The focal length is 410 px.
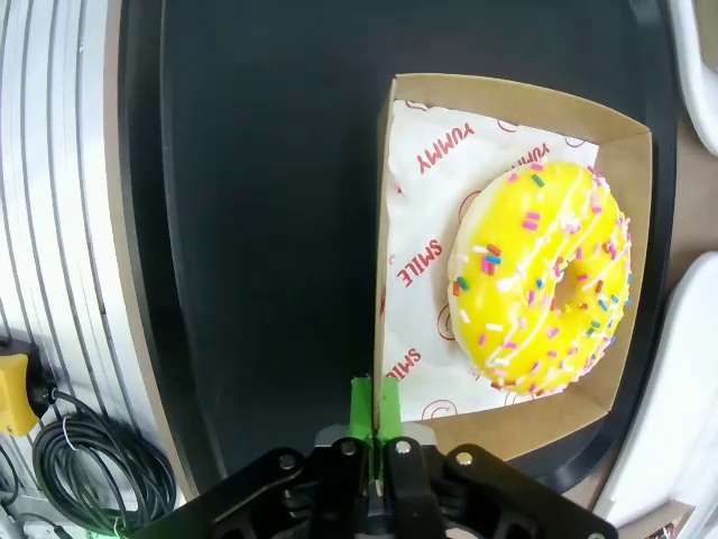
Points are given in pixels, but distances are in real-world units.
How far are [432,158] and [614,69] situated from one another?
0.429 feet

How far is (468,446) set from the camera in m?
0.10

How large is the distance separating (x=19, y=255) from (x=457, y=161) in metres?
0.36

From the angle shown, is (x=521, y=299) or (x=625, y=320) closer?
(x=521, y=299)

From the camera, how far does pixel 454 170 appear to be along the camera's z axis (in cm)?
13.1

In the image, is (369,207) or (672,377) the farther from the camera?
(672,377)

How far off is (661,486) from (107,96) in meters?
0.49

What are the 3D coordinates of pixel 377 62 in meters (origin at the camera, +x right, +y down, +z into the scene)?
(0.007, -0.086, 0.145)

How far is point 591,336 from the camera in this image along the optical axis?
5.09 inches

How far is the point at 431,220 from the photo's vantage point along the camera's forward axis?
0.439 ft

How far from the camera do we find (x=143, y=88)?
13.1 cm

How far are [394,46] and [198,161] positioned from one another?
3.57 inches

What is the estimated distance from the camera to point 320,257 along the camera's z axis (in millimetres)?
163

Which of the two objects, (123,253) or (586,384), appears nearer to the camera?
(123,253)

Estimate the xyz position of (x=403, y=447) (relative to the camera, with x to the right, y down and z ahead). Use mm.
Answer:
(11, 44, 98)

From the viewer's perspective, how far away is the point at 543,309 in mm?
121

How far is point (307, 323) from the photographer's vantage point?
0.17 m

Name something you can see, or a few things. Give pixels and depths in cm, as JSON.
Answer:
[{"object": "donut", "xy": [541, 279], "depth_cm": 11.7}]
